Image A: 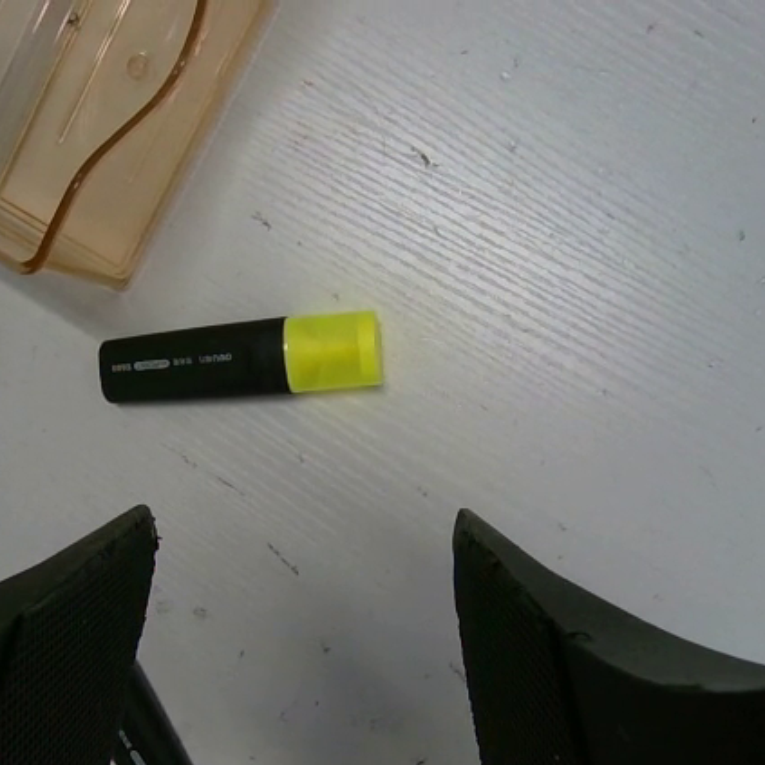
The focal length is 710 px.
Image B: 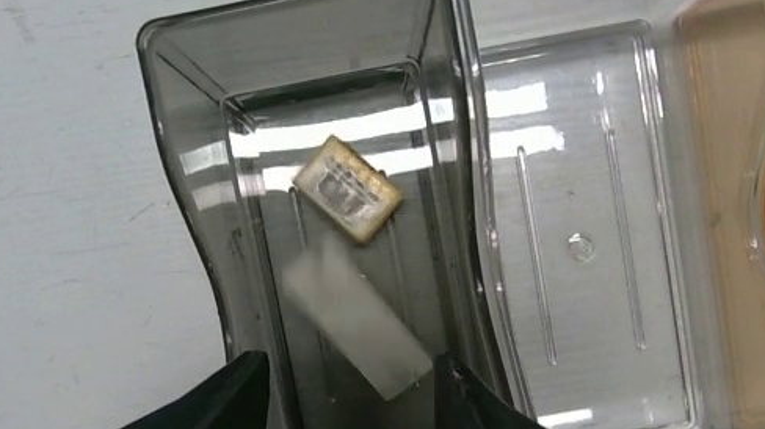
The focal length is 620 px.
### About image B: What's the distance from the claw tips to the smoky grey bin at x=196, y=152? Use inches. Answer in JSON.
{"answer_in": 3.1}

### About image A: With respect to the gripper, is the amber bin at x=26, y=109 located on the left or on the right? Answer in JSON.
{"answer": "left"}

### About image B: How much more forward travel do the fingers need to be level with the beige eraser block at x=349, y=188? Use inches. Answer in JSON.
{"answer_in": 3.1}

